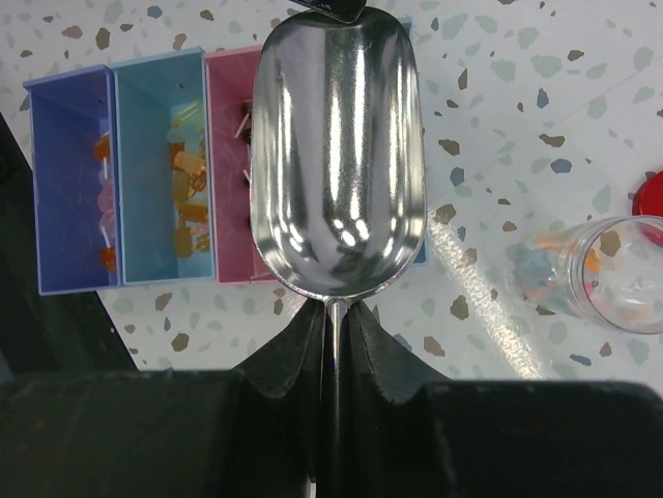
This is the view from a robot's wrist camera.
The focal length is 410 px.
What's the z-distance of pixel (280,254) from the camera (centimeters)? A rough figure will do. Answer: Approx. 13 cm
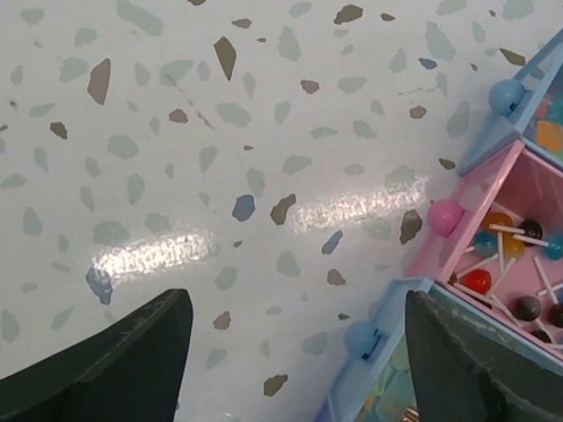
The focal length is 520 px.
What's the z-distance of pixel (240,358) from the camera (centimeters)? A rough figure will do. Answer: Approx. 28 cm
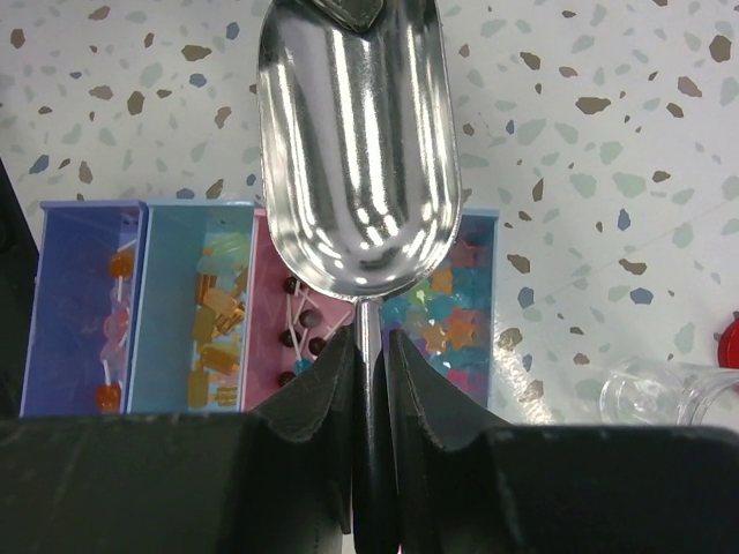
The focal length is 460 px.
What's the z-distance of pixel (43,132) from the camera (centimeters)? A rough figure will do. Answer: Approx. 39 cm
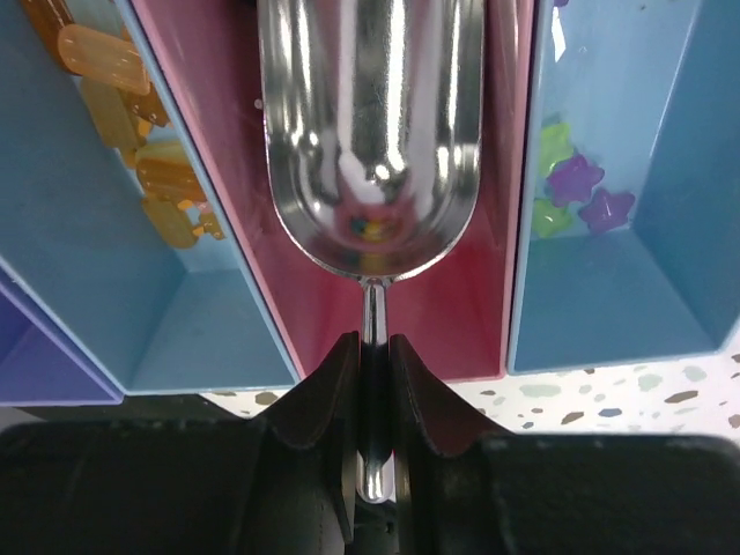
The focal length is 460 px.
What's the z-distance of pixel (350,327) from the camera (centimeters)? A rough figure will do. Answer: Approx. 19 cm
